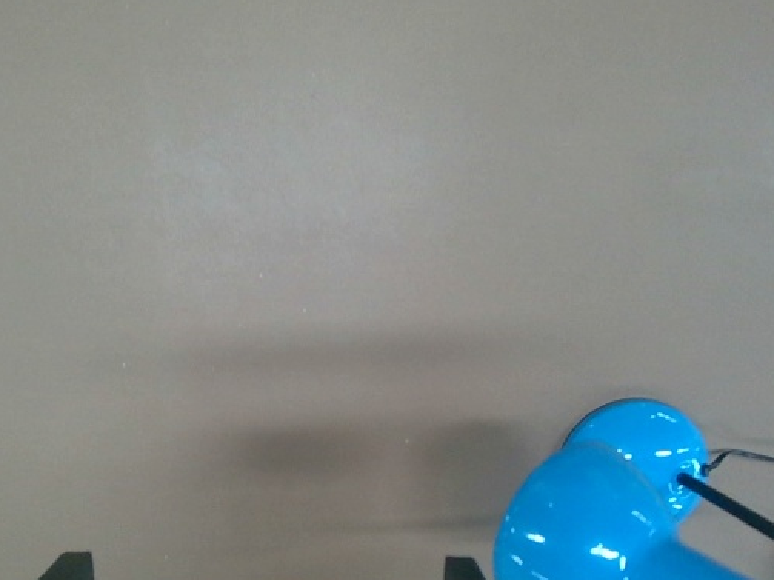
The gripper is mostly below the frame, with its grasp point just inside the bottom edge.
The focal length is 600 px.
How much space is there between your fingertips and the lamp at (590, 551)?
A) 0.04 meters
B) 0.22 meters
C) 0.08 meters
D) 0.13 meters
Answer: B
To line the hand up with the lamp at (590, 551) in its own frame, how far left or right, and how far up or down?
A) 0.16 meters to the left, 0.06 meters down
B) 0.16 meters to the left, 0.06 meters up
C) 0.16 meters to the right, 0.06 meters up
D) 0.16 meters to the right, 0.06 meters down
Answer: D
